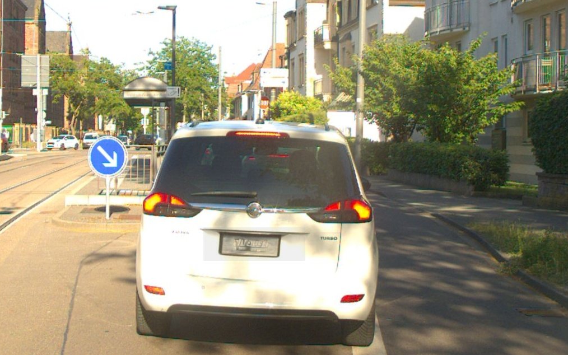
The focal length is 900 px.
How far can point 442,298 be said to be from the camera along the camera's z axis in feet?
30.6

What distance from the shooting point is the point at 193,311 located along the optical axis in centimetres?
626

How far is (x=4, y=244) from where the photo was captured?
12.3 m

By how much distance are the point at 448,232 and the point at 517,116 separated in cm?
1687

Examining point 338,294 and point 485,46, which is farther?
point 485,46

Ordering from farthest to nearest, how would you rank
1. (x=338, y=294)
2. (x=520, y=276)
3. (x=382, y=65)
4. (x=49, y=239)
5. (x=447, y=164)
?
(x=382, y=65), (x=447, y=164), (x=49, y=239), (x=520, y=276), (x=338, y=294)

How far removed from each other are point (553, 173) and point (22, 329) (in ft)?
46.7

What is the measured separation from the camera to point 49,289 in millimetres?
8850

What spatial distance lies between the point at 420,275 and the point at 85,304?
169 inches

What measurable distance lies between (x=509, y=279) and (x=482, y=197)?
12.3 meters

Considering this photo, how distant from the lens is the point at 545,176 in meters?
19.6

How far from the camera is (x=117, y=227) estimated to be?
14.6 meters

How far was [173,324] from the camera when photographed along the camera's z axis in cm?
629

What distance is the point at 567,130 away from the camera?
1821 centimetres

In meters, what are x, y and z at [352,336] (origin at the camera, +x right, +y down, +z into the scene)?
(0.50, 1.13, 6.86)

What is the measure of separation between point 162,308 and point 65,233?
8262 millimetres

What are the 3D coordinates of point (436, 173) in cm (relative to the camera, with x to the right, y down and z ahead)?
(441, -11, 2670)

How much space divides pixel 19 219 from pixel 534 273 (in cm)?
942

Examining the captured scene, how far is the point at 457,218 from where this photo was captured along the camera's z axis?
1746cm

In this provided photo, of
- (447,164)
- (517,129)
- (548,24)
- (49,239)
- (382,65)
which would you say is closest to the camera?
(49,239)

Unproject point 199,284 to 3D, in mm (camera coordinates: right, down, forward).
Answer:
(-576, 696, 6181)

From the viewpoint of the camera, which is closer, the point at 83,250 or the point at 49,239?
the point at 83,250

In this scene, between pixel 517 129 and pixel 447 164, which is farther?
pixel 517 129
